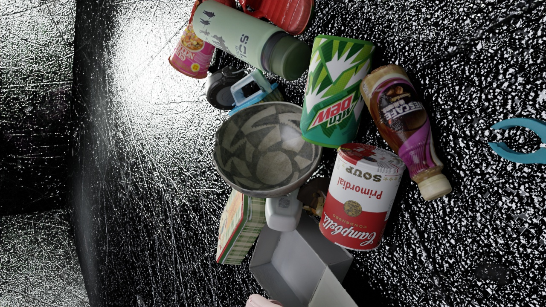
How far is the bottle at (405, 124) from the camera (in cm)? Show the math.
Edge pixels: (375, 68), (440, 197)
Real size: about 17.2 cm
Size in pixels = sqrt((440 - 375)^2 + (197 - 68)^2) = 144 px
Focal length: about 390 px
Distance = focal length * real size / size in pixels = 390 * 17.2 / 144 = 46.6 cm
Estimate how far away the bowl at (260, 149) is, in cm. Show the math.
Edge pixels: (213, 151), (322, 151)
Real size: about 17.8 cm
Size in pixels = 322 - 213 = 109 px
Distance = focal length * real size / size in pixels = 390 * 17.8 / 109 = 63.7 cm
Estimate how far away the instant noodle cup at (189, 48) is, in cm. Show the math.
Edge pixels: (191, 25), (170, 63)
Real size: about 10.0 cm
Size in pixels = sqrt((191 - 170)^2 + (63 - 25)^2) = 43 px
Distance = focal length * real size / size in pixels = 390 * 10.0 / 43 = 90.7 cm
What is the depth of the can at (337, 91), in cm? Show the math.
Edge pixels: (345, 37), (324, 147)
Real size: about 15.5 cm
Size in pixels = sqrt((345 - 324)^2 + (147 - 37)^2) = 112 px
Distance = focal length * real size / size in pixels = 390 * 15.5 / 112 = 54.0 cm
